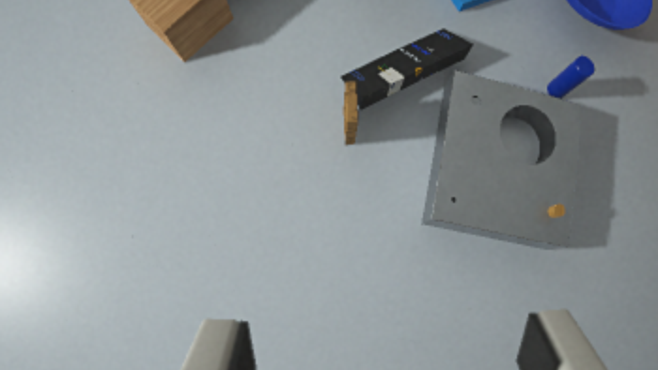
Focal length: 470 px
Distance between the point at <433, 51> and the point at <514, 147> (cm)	11.4
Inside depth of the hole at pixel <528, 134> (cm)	3.5
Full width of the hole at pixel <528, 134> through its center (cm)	5.3
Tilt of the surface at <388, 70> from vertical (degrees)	49
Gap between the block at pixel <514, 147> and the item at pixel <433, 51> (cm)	1.6
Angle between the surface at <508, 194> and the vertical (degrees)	90
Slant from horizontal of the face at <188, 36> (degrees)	90
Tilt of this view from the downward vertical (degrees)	10
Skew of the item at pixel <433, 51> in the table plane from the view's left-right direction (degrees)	29
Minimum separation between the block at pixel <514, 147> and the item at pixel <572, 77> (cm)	1.8
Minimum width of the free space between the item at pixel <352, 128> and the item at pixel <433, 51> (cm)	0.6
